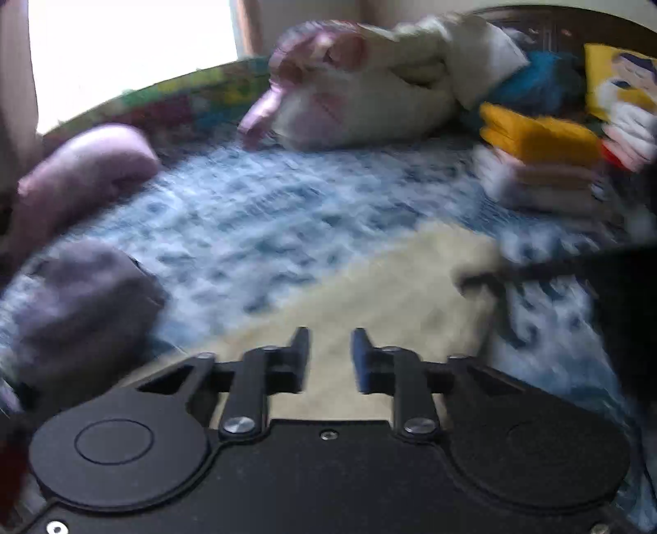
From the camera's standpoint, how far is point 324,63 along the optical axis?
24.37 inches

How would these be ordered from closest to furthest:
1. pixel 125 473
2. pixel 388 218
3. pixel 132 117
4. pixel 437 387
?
pixel 125 473
pixel 437 387
pixel 388 218
pixel 132 117

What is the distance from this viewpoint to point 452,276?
29.5 centimetres

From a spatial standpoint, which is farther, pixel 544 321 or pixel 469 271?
pixel 469 271

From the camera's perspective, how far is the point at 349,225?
1.440 feet

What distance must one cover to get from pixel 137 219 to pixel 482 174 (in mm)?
768

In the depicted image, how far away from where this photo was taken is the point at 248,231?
0.467 meters

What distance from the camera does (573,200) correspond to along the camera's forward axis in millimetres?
380

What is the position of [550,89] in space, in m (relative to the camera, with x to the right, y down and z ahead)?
(0.612, -0.489, 0.581)

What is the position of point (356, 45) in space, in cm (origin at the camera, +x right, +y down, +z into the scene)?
(6.0, -51.2, 58.0)

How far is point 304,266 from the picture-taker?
14.41 inches

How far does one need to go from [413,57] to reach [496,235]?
614 millimetres

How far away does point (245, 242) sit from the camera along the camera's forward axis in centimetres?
43.6

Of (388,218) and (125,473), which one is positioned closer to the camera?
(125,473)

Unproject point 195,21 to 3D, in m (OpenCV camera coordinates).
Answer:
(-0.720, -1.284, 1.108)

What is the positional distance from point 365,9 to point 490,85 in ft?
4.195

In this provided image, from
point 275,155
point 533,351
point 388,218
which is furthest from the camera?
point 275,155

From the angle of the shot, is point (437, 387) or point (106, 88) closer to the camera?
point (437, 387)

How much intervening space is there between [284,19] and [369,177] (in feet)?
4.454

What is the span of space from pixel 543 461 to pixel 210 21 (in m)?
1.878

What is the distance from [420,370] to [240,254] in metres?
0.357

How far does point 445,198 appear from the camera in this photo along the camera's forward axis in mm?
486

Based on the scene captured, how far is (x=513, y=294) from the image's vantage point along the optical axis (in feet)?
0.907
